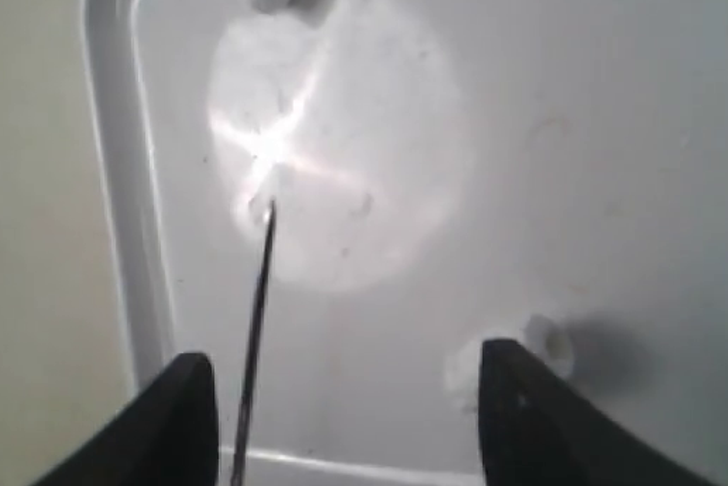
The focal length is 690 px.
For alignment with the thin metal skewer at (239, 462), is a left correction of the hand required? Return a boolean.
True
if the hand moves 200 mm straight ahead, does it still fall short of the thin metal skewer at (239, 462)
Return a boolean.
False
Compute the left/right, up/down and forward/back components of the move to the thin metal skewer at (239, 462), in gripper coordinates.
33 mm to the left / 81 mm down / 82 mm forward
